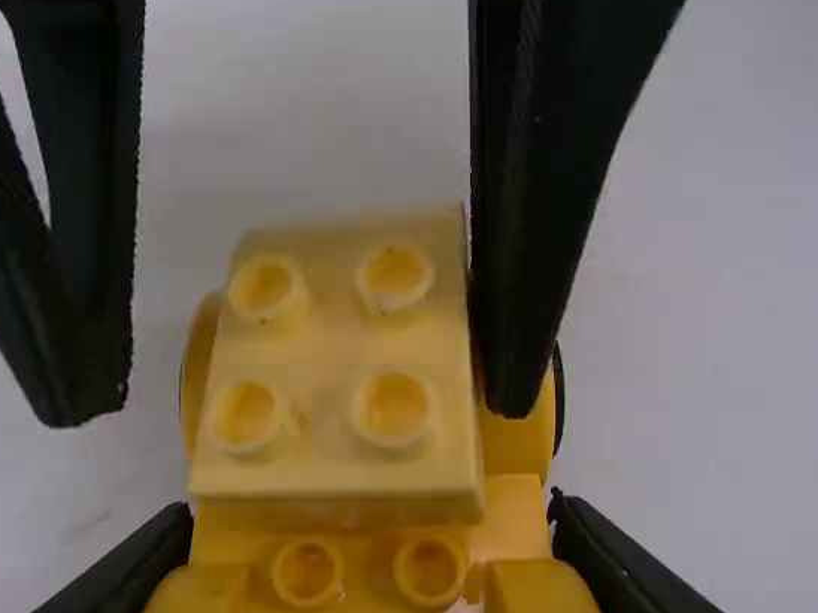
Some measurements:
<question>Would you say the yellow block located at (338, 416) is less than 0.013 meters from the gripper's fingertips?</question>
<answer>no</answer>
